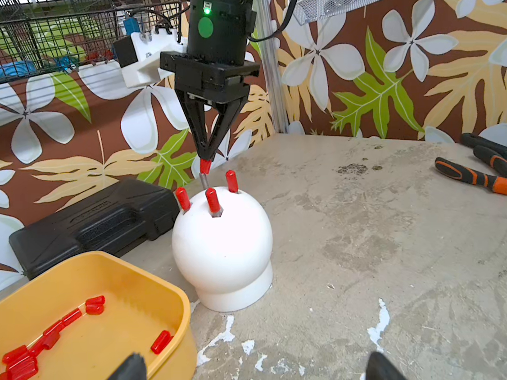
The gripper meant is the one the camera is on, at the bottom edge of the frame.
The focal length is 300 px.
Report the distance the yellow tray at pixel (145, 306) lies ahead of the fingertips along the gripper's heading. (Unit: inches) Around 7.8in to go.
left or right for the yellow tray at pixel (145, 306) I'm going with left.
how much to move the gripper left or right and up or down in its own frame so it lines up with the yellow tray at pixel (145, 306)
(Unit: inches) Move the gripper 5.1in left and 6.8in down.
